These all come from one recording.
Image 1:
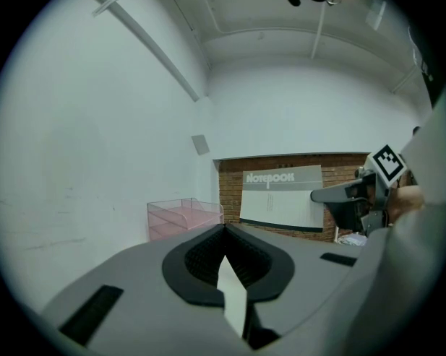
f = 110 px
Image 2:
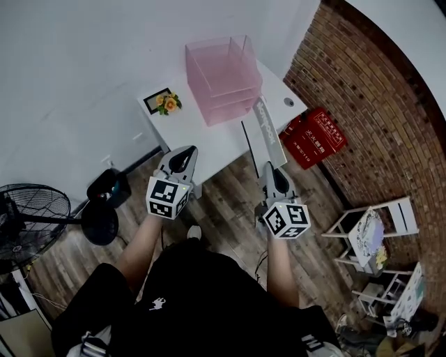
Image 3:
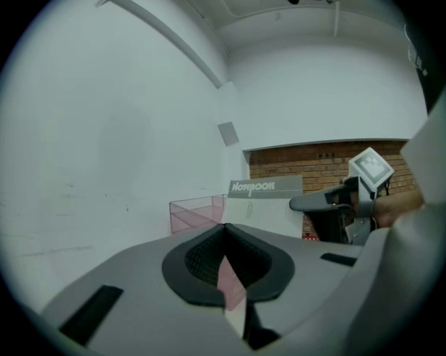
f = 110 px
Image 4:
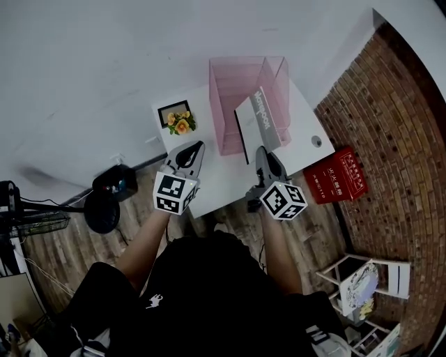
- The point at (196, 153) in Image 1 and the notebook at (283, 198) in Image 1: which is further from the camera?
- The point at (196, 153) in Image 1.
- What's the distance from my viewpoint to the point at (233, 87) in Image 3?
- 912 millimetres.
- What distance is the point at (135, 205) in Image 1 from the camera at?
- 485 millimetres.
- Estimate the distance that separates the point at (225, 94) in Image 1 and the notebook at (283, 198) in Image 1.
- 1424 millimetres.
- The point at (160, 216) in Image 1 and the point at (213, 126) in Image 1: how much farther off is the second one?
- 759 millimetres.
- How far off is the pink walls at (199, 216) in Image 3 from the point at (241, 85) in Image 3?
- 1378 millimetres.
